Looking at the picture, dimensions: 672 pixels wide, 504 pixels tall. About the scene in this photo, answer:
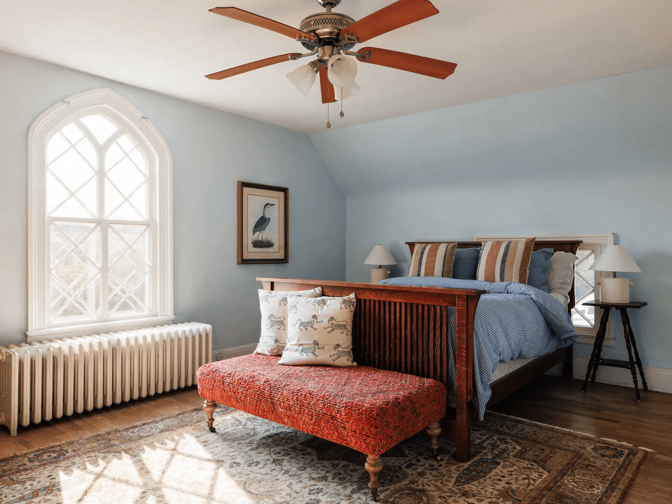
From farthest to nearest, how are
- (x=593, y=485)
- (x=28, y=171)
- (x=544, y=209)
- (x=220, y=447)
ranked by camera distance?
(x=544, y=209) > (x=28, y=171) > (x=220, y=447) > (x=593, y=485)

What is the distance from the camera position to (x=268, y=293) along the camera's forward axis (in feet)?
10.1

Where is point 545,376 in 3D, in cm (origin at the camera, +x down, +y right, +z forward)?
(111, 188, 409)

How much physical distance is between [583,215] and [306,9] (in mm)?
2977

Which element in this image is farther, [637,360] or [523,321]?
[637,360]

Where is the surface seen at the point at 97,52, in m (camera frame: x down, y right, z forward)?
(-1.29, -1.54, 3.01)

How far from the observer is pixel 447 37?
2726mm

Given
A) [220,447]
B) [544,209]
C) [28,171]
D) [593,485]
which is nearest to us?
[593,485]

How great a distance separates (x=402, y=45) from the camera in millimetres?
2862

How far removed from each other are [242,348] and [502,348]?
262 cm

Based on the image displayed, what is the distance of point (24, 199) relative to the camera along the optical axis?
3.12m

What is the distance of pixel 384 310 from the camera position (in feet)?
9.04

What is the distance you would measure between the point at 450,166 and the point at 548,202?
1002 mm

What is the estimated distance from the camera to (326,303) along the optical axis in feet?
9.05

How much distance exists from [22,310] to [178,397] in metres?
1.23

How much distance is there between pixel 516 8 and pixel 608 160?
2.03 m

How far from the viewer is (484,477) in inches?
86.9

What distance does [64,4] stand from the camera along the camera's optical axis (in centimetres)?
240

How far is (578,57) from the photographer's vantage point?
299 centimetres

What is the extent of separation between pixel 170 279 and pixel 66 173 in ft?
3.62

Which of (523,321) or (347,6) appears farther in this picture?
(523,321)

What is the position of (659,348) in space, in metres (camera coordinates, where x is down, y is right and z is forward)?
(0.78, 2.60, 3.65)
